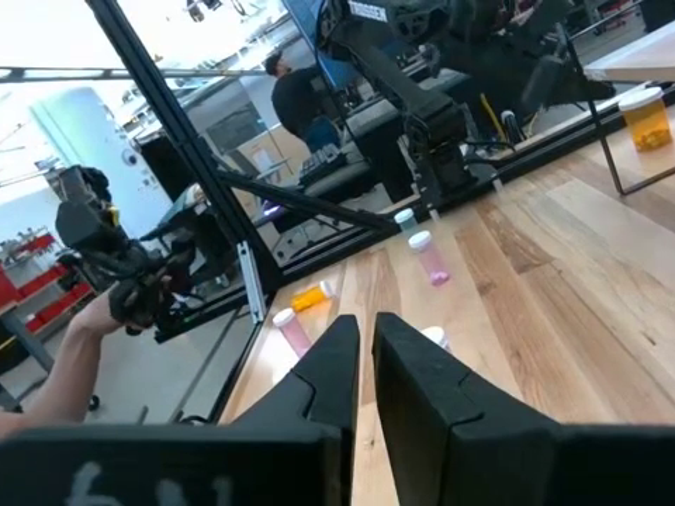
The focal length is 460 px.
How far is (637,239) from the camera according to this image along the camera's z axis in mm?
416

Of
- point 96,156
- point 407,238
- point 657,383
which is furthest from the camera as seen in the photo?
point 96,156

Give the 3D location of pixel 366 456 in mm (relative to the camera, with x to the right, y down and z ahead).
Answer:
(21, 151, 338)

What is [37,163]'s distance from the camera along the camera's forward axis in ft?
11.596

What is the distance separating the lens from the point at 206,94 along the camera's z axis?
4170mm

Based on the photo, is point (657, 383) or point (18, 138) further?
point (18, 138)

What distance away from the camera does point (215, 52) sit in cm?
414.4

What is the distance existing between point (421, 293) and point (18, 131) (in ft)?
13.177

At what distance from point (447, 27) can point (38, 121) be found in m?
3.933

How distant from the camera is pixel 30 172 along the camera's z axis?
11.547 ft

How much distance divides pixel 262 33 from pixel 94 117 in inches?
65.70

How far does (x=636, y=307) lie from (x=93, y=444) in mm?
394

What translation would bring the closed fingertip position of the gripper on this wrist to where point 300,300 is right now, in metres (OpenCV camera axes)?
(-0.062, 0.049, 0.551)

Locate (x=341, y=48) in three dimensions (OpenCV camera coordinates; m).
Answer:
(0.005, -0.344, 0.766)

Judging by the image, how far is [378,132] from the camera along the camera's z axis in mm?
1223

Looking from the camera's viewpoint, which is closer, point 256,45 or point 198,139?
point 198,139

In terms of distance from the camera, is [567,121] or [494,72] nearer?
[494,72]

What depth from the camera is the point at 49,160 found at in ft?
11.715

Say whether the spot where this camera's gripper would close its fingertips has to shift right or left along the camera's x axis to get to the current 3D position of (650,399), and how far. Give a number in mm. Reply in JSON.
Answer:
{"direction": "right", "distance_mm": 178}

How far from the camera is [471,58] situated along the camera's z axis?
21.87 inches

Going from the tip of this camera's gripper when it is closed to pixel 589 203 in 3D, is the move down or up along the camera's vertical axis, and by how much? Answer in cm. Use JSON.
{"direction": "up", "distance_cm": 7.5}

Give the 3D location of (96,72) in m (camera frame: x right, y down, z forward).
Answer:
(-1.944, -1.456, 3.596)

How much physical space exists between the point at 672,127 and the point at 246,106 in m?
4.069

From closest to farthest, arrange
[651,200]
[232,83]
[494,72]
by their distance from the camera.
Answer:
1. [651,200]
2. [494,72]
3. [232,83]

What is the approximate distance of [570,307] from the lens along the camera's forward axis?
1.241 ft

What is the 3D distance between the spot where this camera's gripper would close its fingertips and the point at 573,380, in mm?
262

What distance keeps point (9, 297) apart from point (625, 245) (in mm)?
2795
